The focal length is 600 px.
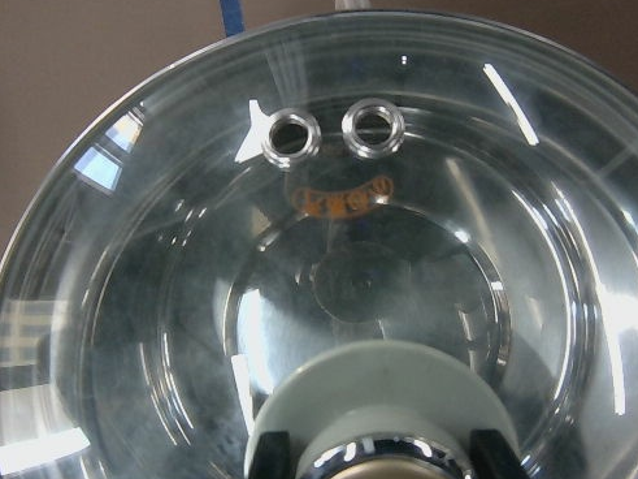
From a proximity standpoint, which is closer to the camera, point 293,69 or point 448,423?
point 448,423

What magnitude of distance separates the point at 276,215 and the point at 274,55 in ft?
0.21

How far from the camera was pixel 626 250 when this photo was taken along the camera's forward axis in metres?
0.20

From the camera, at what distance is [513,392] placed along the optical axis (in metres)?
0.24

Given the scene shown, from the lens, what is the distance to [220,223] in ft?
0.73

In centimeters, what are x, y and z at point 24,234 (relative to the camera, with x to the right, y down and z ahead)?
(-8.6, -0.1, 17.8)

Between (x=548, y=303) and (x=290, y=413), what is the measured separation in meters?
0.12

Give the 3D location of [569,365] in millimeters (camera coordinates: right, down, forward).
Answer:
(96, 48, 226)

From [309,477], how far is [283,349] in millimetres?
106

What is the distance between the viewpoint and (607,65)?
0.975 ft

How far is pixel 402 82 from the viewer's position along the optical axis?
7.57 inches

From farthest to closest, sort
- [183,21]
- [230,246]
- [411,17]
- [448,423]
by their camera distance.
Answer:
1. [183,21]
2. [230,246]
3. [411,17]
4. [448,423]

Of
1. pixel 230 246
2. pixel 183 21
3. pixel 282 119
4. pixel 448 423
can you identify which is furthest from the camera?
pixel 183 21

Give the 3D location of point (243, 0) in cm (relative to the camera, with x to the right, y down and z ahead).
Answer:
(-3.8, -11.9, 30.1)

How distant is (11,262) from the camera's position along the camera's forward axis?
178mm

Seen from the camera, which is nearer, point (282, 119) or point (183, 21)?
point (282, 119)

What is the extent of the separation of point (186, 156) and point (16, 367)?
84 mm

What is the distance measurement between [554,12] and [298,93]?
17.2cm

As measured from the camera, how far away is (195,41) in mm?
305

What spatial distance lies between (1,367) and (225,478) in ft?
0.30

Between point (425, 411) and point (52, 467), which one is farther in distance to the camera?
point (52, 467)

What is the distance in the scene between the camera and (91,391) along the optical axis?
0.685 ft

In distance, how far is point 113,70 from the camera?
1.016ft
